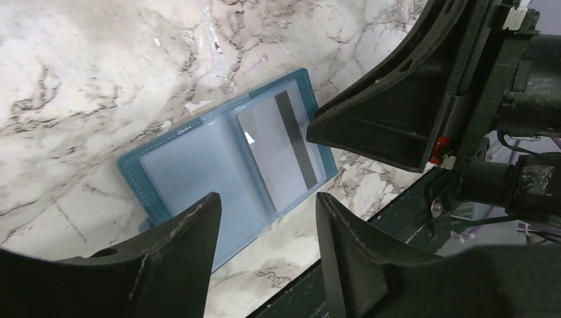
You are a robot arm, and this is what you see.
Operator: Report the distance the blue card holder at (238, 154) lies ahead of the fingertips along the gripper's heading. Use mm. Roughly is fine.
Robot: 56
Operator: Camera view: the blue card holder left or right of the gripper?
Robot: left
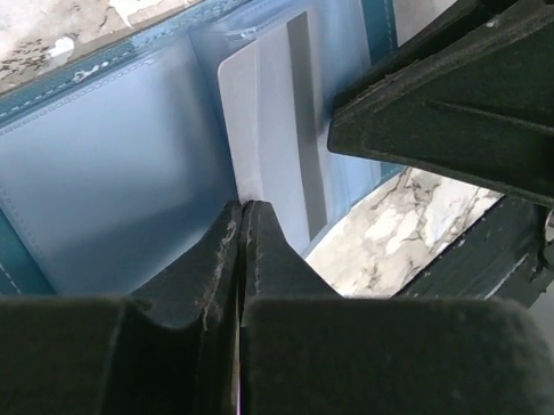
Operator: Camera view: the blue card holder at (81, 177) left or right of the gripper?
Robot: left
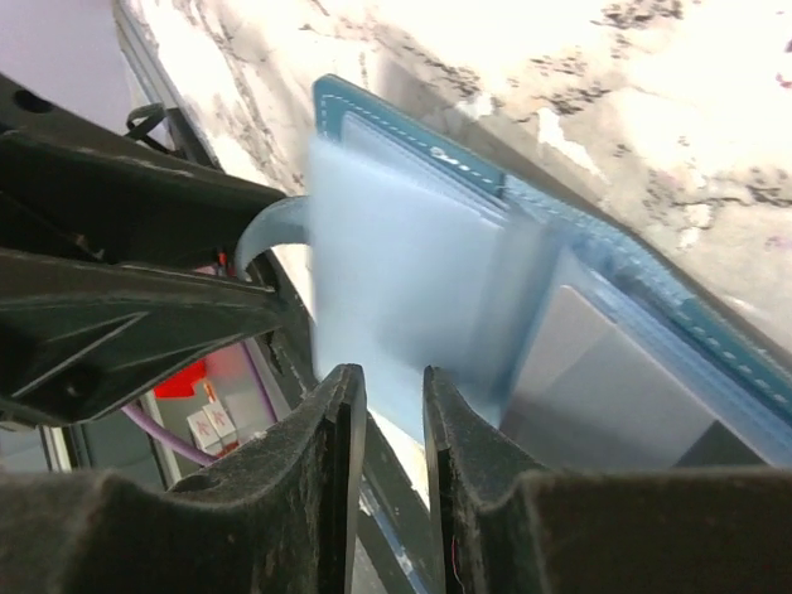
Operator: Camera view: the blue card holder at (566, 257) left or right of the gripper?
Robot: right
